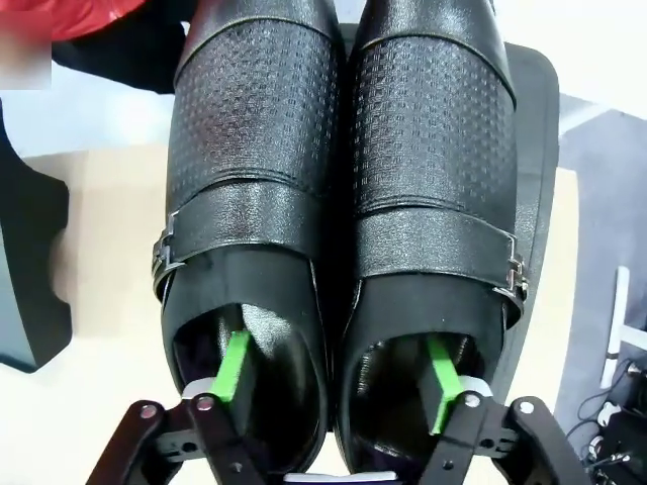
Query: Between the surface at x=297, y=245 and the surface at x=251, y=105, how far is it? Round it. Reply in plain English.
Result: Somewhere around 5 cm.
Query: Which is closer to where the photo was taken from, the surface at x=90, y=130 or the surface at x=360, y=120? Reply in plain English.
Result: The nearer one is the surface at x=360, y=120.
Query: Where along the depth axis is the surface at x=245, y=76, counting from the camera? Round it. Reply in plain English.
Result: Depth: 12 cm.
Query: How far does the surface at x=571, y=183 lie from the point of view of this shot? Round it. Reply in plain English.
Result: Around 29 cm.
Query: The surface at x=578, y=289 — depth? Round it. Reply in plain English.
Result: That's 112 cm.
Query: Work out how far the surface at x=571, y=183 is from the surface at x=245, y=76. Round it. Reply in plain English.
Result: roughly 31 cm
